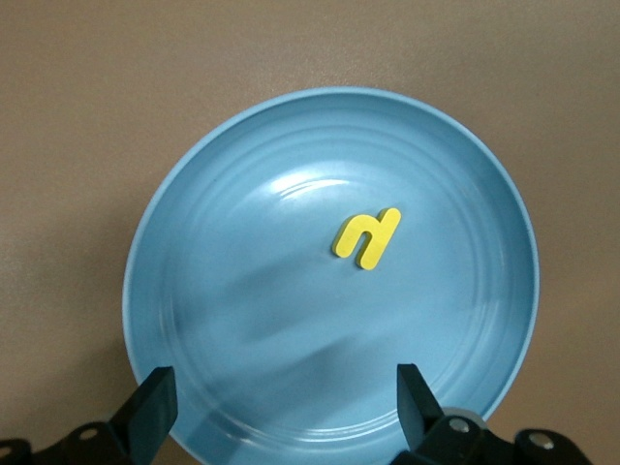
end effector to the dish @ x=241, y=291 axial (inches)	1.0
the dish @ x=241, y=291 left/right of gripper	left
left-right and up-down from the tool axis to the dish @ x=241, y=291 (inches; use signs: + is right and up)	[-0.9, 1.1]
